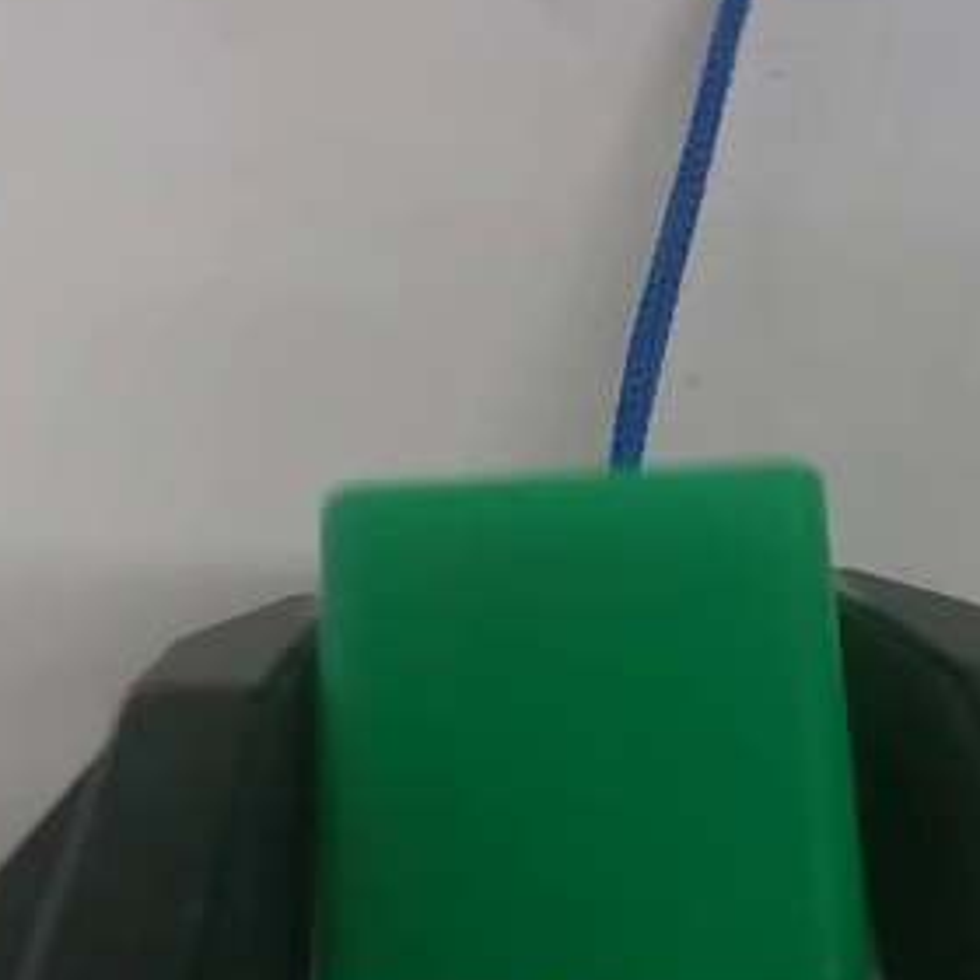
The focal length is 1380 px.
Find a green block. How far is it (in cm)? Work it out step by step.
Pixel: (582, 729)
Edge pixels: (320, 735), (848, 735)
Span in the image = 848 - 320 = 528 px
Physical span ≈ 3.1 cm
Distance from the camera = focal length · physical span / span in the image = 1380 · 3.1 / 528 = 8.1 cm
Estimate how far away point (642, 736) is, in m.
0.077
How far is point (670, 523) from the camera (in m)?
0.081
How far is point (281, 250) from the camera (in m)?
0.118
